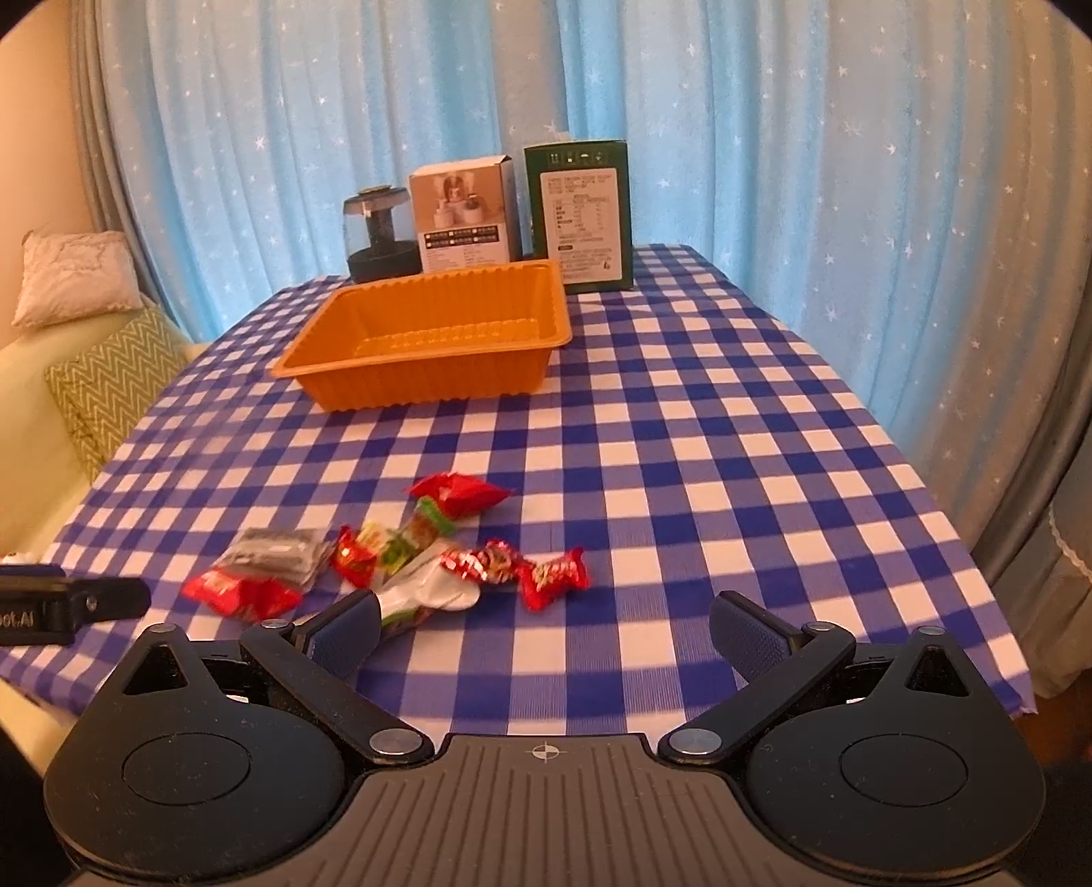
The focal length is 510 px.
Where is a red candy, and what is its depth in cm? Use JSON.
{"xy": [461, 494], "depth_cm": 31.5}
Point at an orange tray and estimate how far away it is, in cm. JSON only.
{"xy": [510, 315], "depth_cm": 57.7}
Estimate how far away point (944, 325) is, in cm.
80.9
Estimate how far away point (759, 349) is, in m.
0.499
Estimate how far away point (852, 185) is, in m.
0.684
